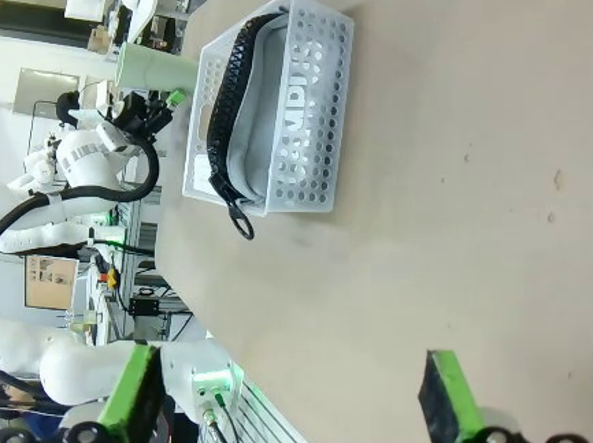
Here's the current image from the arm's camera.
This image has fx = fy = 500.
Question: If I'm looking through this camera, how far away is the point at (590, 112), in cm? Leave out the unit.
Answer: 24.0

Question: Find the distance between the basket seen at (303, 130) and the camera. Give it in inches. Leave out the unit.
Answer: 17.5

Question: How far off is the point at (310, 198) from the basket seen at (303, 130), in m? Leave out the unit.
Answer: 0.064

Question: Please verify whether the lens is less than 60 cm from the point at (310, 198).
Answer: Yes.

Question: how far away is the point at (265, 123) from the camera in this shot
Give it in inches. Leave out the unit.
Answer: 19.0

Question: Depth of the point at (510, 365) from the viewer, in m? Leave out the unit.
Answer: 0.276

